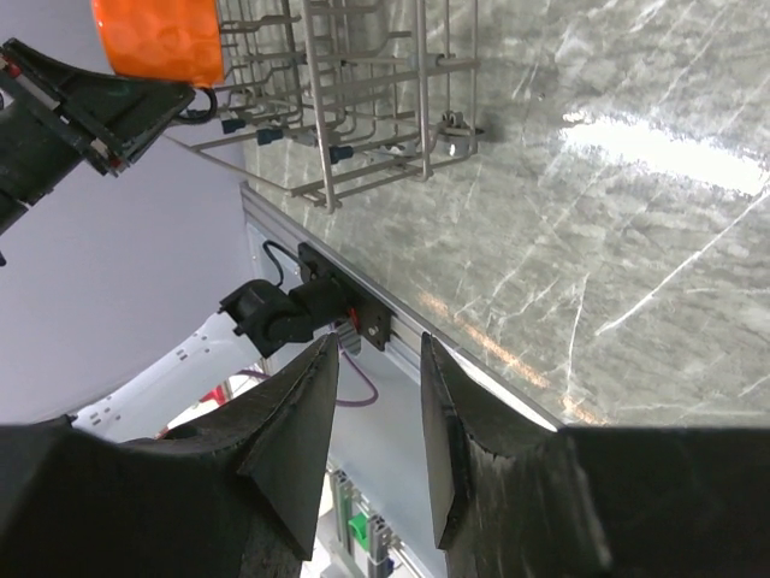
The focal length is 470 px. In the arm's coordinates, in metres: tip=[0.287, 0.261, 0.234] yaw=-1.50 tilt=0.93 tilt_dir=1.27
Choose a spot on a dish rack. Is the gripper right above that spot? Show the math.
Dish rack: pixel (349, 78)
Spot straight below the gripper: (692, 185)
Gap right in the picture ≈ -0.330 m
Gap up in the picture ≈ 0.015 m
Picture right, in the arm's axes = (cos(yaw), sin(yaw)) = (cos(-1.50), sin(-1.50)) = (0.071, -0.997)
Picture up, in the arm's axes = (-sin(yaw), cos(yaw)) = (0.997, 0.071)
Move = gap right × picture right + gap up × picture up = -0.330 × (0.071, -0.997) + 0.015 × (0.997, 0.071) = (-0.008, 0.330) m
Target = tip + move = (0.287, 0.261) + (-0.008, 0.330) = (0.279, 0.591) m
Length of the move = √((-0.008)² + 0.330²) = 0.330 m
Lined up (within 0.02 m)? 0.330 ≥ 0.02, so no
